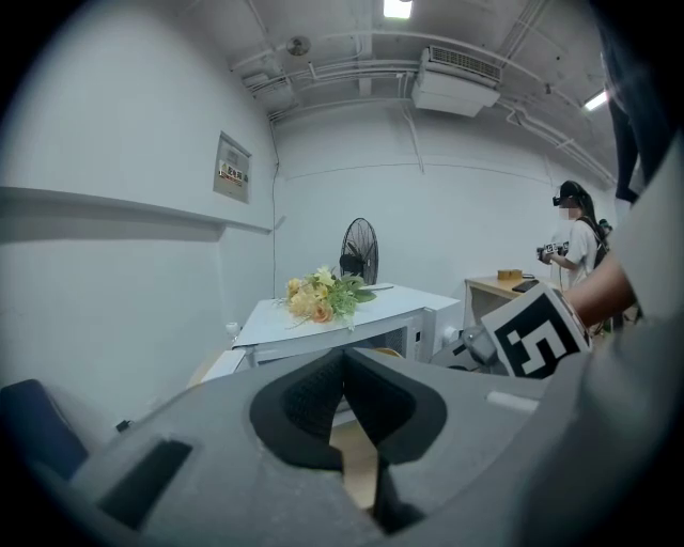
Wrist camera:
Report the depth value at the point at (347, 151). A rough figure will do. roughly 171 centimeters
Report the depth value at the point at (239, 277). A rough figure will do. roughly 131 centimeters
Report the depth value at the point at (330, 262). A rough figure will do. roughly 183 centimeters
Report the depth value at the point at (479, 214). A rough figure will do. roughly 160 centimeters
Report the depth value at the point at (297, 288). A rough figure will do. roughly 38 centimeters
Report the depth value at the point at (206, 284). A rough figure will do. roughly 99 centimeters
